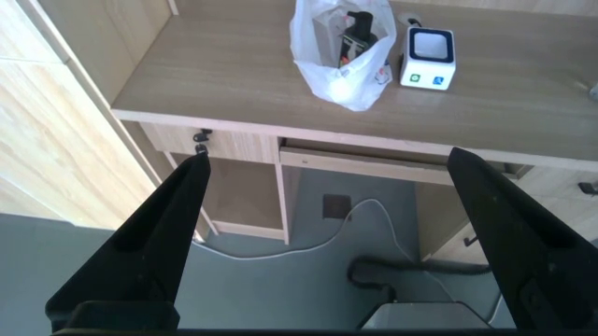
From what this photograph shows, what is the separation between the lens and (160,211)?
0.095 metres

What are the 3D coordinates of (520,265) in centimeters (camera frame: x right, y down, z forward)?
(6.2, 2.6, 8.7)

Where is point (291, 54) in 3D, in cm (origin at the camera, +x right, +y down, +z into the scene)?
(-1.5, -24.7, 65.1)

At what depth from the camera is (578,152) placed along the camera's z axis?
50.9cm

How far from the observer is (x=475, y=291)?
1029 millimetres

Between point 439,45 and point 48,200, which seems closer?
point 439,45

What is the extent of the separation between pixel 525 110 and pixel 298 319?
0.814m

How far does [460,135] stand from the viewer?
1.740ft

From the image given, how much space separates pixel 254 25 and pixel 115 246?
2.371ft

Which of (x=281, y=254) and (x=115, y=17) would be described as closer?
(x=115, y=17)

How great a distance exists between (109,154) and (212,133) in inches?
9.94

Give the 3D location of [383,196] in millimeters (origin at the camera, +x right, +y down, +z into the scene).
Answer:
(333, 90, 1224)

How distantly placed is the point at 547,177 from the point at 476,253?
0.433 m

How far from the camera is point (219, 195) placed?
1102mm

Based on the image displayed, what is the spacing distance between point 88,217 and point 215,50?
2.373ft

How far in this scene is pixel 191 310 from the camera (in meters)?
0.996

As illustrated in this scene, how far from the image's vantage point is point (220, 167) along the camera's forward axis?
45.03 inches

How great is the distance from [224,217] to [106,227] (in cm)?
40.3

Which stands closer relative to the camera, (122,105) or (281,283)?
(122,105)

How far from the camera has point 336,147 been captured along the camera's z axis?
620 mm

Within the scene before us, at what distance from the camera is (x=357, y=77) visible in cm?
46.7
